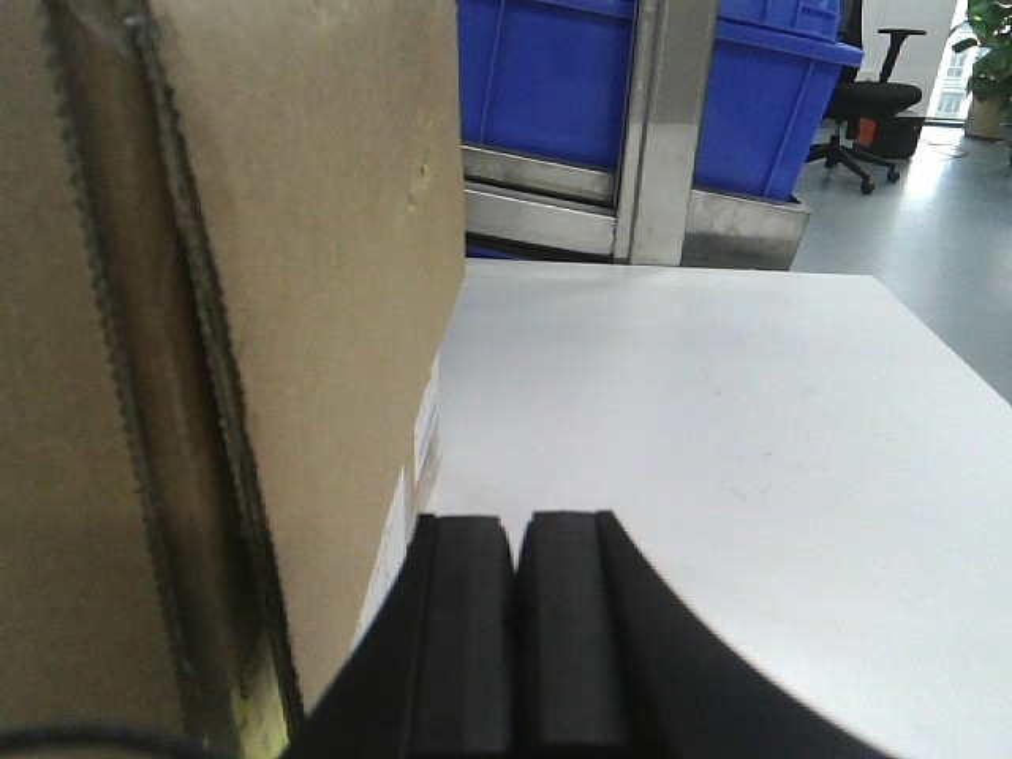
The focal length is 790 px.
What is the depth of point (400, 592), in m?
0.091
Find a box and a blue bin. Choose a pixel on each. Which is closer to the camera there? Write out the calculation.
Box: pixel (233, 193), depth ≈ 11.3 cm
Blue bin: pixel (770, 78), depth ≈ 73.8 cm
Depths: 11.3 < 73.8
Closer to the camera: box
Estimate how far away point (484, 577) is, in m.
0.093
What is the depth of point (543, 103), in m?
0.747
